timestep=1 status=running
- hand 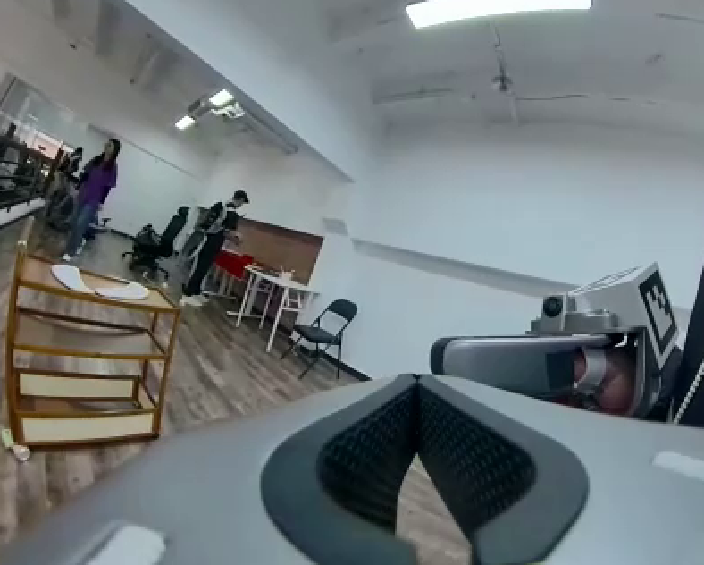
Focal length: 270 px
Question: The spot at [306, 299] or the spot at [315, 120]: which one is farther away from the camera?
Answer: The spot at [306, 299].

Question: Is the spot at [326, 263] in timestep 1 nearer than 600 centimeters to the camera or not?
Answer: Yep.

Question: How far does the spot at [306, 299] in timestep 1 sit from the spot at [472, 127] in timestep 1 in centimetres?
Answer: 276 centimeters.

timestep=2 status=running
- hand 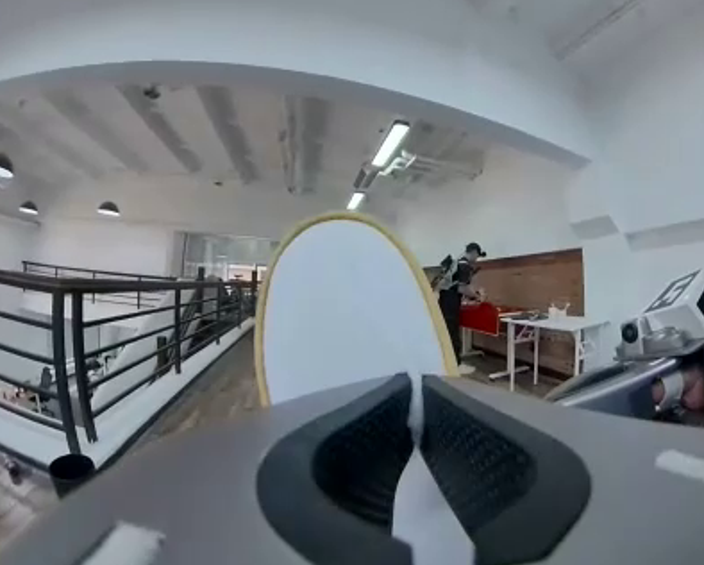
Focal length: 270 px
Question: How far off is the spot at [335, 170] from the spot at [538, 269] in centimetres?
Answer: 428 centimeters.

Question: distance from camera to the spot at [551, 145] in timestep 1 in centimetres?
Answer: 189 centimeters.

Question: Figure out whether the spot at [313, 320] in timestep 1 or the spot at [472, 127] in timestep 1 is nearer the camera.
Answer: The spot at [472, 127] in timestep 1.

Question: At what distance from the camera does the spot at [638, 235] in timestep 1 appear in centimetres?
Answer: 138 centimeters.

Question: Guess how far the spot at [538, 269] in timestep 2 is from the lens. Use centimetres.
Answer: 266 centimeters.

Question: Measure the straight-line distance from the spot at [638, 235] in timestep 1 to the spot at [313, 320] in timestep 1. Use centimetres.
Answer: 341 centimeters.

